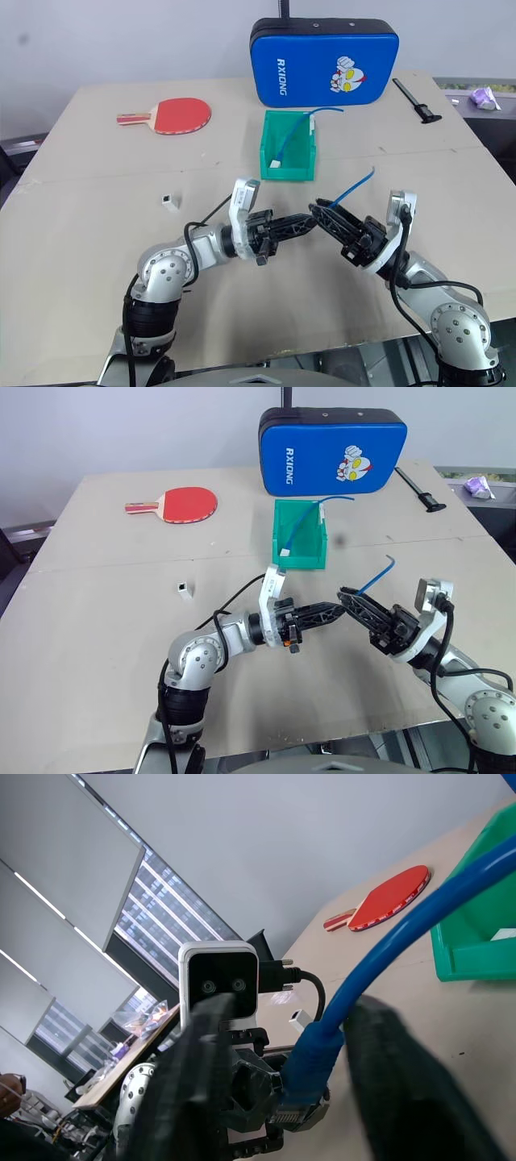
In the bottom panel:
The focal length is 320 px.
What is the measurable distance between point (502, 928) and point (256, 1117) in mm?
246

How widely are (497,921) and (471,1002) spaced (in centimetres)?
6.9

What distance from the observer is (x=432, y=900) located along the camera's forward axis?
0.213 feet

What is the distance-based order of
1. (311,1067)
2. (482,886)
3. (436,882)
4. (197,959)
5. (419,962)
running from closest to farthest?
(482,886) → (311,1067) → (197,959) → (419,962) → (436,882)

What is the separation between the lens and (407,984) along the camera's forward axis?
0.328m

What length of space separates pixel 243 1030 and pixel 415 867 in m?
0.501

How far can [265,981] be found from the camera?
21.0 centimetres

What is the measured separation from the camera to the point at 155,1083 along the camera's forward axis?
0.066 metres

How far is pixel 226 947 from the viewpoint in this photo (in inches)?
7.57

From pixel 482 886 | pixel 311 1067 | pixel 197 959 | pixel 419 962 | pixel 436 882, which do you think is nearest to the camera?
pixel 482 886

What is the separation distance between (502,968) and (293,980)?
0.147 m

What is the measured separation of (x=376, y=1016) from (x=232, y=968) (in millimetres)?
124

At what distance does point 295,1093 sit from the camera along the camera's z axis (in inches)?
4.36

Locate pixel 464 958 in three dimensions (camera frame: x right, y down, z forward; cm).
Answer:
(16.0, -0.7, 24.0)

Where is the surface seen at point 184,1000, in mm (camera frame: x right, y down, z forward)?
(-41, 20, 191)

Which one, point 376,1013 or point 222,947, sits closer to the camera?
point 376,1013

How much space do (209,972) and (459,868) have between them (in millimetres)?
229

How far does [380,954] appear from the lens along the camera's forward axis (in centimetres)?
7.0

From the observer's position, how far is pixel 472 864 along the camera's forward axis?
0.062 m

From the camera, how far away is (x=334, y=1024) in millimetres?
84

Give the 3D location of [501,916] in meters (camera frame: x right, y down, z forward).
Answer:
(0.197, -0.041, 0.252)

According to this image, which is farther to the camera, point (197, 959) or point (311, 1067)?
point (197, 959)
